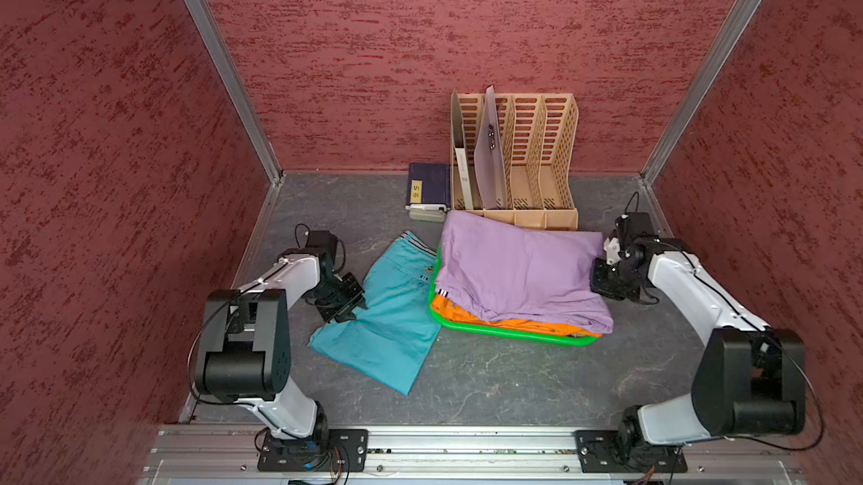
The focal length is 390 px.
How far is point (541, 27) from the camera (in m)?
0.907
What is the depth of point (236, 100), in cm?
103.0
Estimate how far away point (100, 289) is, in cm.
63.8
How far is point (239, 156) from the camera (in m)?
1.067
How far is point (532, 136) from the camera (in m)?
1.145
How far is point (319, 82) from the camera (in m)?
1.025
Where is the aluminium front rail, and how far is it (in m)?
(744, 481), 0.773 m
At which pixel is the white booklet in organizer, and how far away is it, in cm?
(464, 176), 92.6 cm
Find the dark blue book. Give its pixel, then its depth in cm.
(431, 181), 121.8 cm
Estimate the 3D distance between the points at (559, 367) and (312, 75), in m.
0.926
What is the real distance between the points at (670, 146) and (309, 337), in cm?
111.3
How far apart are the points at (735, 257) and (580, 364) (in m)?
0.446
